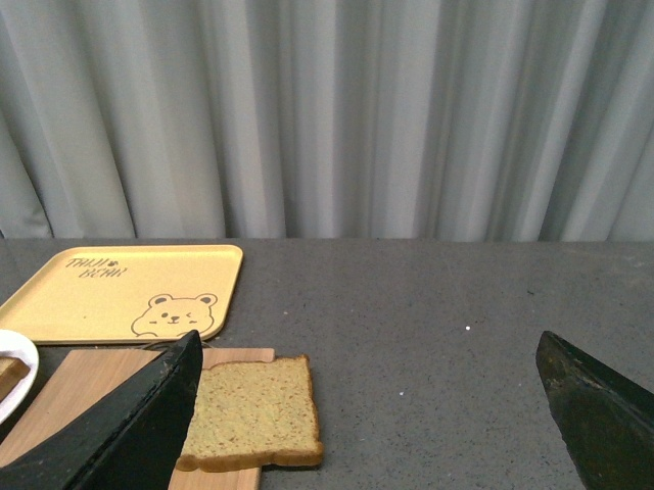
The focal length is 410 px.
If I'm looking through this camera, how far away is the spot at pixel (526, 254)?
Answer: 68.6 centimeters or so.
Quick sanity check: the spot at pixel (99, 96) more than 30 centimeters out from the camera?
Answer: Yes
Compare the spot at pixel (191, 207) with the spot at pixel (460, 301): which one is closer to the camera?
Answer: The spot at pixel (460, 301), by the look of it.
